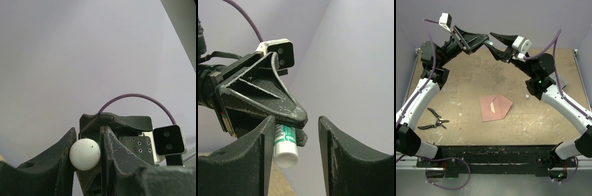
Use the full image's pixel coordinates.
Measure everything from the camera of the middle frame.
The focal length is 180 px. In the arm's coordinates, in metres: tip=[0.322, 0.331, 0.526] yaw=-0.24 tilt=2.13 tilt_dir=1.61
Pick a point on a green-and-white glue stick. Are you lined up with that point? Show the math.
Green-and-white glue stick: pixel (286, 145)
Where the gripper would land, going straight down: (296, 131)
Offset right in the picture ≈ -0.006 m
Offset up in the picture ≈ -0.015 m
Picture right, in the arm's axes = (cos(yaw), sin(yaw)) = (cos(-0.24), sin(-0.24)) = (0.971, -0.238)
Picture up, in the arm's axes = (-sin(yaw), cos(yaw)) = (0.238, 0.971)
Move = offset right × picture right + offset up × picture up = -0.006 × (0.971, -0.238) + (-0.015) × (0.238, 0.971) = (-0.009, -0.013) m
Target = tip + move = (0.322, 0.331) + (-0.009, -0.013) = (0.313, 0.318) m
Distance to move = √((-0.009)² + (-0.013)²) = 0.016 m
Lined up (within 0.02 m)? 0.016 < 0.02, so yes
